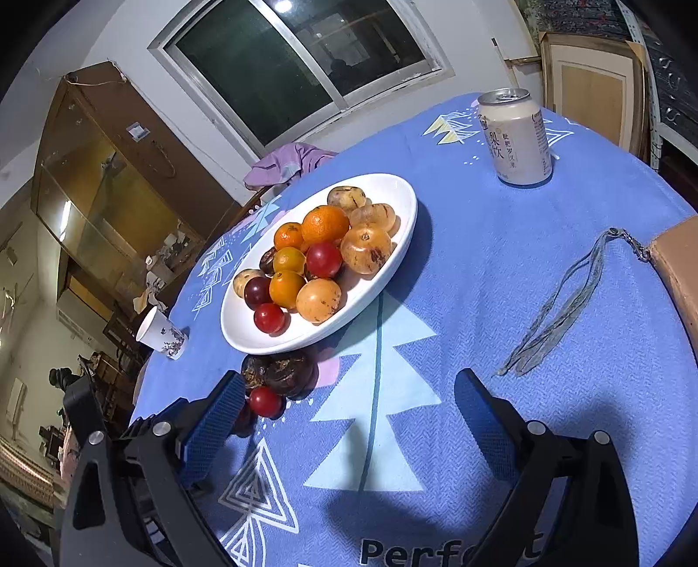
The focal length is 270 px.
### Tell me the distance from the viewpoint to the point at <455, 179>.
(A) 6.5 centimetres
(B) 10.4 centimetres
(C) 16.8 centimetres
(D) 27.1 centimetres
D

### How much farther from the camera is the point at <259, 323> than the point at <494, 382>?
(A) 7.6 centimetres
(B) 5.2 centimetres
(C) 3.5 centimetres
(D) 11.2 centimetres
D

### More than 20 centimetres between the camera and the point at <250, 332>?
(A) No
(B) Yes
B

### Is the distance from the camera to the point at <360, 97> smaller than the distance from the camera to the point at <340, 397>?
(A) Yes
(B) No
B

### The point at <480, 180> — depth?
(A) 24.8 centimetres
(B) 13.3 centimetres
A

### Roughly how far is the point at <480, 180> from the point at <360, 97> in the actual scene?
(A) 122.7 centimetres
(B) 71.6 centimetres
A

